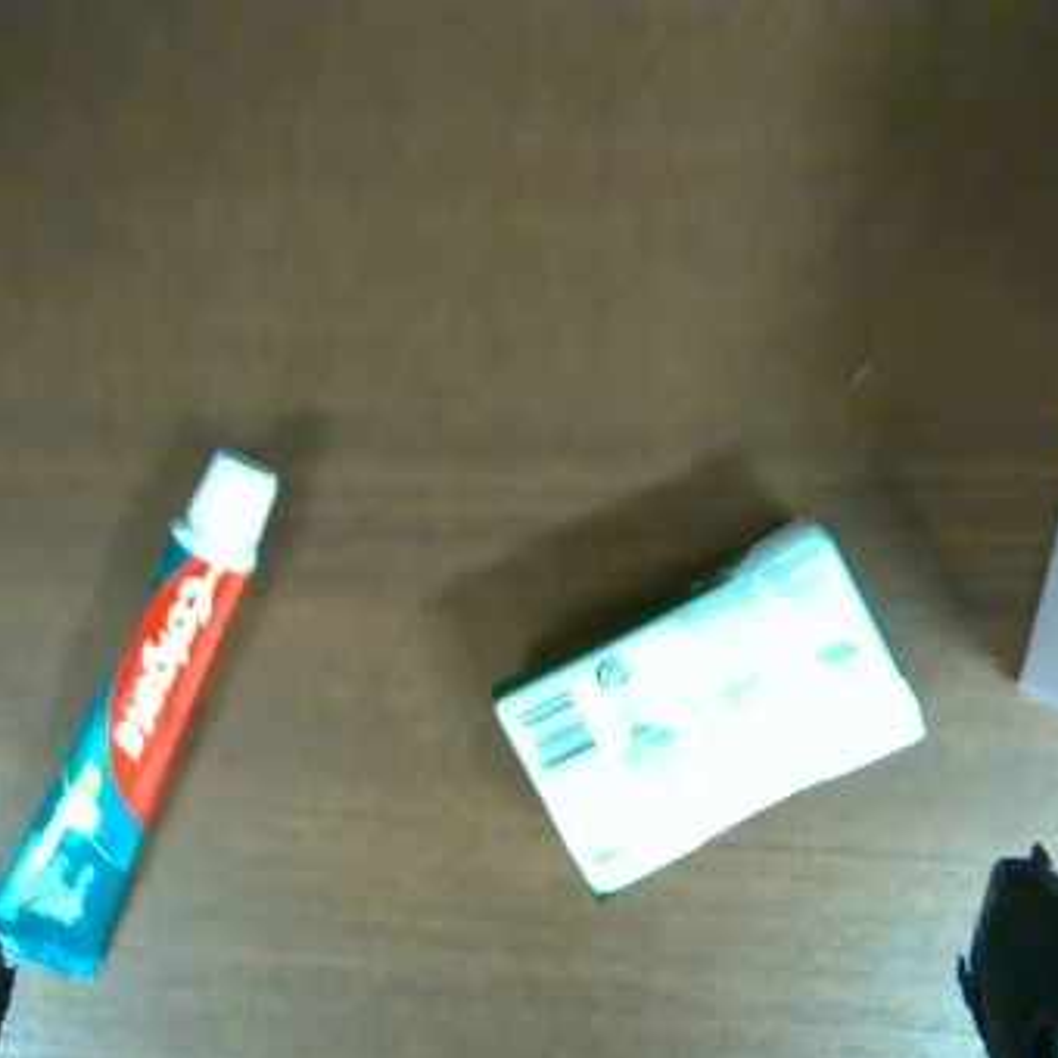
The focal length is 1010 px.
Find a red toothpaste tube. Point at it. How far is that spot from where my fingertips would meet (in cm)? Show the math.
Where the fingertips would meet: pixel (483, 920), depth ≈ 9.5 cm
Red toothpaste tube: pixel (66, 885), depth ≈ 25.3 cm
Forward = object depth − fingertip depth = 25.3 − 9.5 = 15.8 cm
Right of the fingertips ≈ -10.6 cm
Down from the fingertips ≈ 4.7 cm
Distance = √(forward² + right² + down²) = √(15.8² + (-10.6)² + 4.7²) = 19.6 cm
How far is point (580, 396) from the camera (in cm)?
25.4
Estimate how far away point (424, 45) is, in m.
0.251
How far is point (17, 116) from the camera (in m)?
0.257
